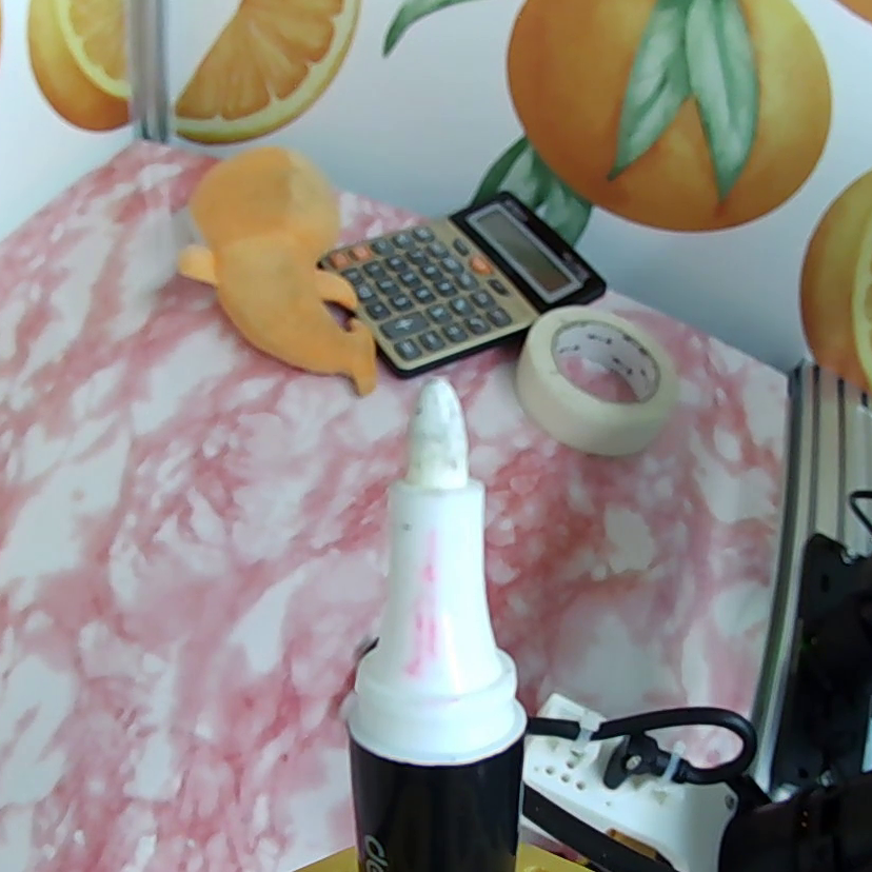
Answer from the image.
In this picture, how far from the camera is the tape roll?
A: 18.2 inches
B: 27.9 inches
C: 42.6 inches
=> A
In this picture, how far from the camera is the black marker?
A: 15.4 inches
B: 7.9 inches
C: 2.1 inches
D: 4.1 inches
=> C
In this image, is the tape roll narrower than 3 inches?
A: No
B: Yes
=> A
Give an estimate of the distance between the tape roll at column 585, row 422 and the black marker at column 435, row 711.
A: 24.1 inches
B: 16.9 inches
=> B
